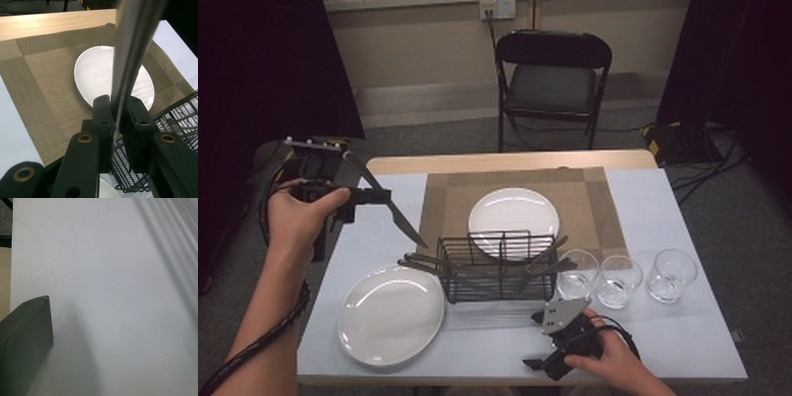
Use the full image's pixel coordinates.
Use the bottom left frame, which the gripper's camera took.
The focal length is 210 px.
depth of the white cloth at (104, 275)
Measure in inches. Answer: The camera is 4.7 in from the white cloth at (104, 275).
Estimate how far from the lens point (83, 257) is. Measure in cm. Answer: Close to 12.7 cm.
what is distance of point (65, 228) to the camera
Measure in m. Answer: Depth: 0.139 m.
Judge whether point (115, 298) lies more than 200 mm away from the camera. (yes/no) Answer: No
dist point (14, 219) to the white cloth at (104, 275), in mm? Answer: About 77 mm, straight-line.
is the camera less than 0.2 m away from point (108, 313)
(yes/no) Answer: Yes
